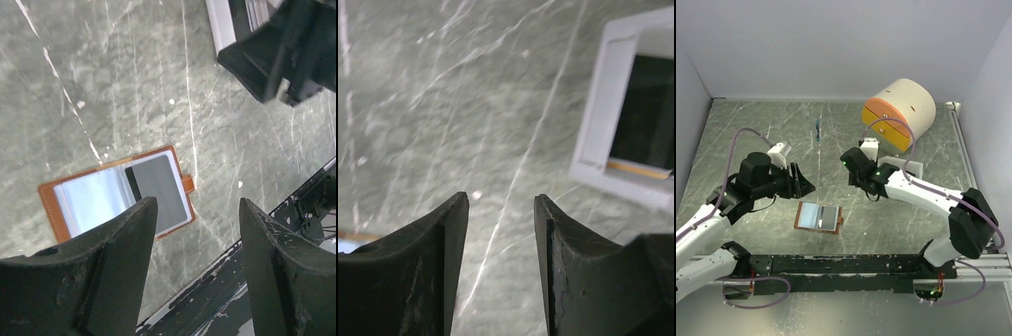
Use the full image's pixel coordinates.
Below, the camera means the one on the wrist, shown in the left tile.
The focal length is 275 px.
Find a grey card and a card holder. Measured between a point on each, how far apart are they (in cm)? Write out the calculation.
Grey card: at (153, 185), depth ≈ 32.4 cm
Card holder: at (115, 199), depth ≈ 30.0 cm
Gap in the image plane ≈ 4.0 cm
Depth gap = 32.4 - 30.0 = 2.4 cm
Distance = sqrt(gap in the image plane^2 + depth gap^2) = sqrt(4.0^2 + 2.4^2) = 4.7 cm
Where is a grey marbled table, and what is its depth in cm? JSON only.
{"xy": [125, 84], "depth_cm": 32.3}
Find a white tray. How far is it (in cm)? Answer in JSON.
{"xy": [230, 17], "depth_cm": 41.1}
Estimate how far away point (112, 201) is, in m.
0.30
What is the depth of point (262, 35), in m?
0.23
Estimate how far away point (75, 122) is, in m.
0.29
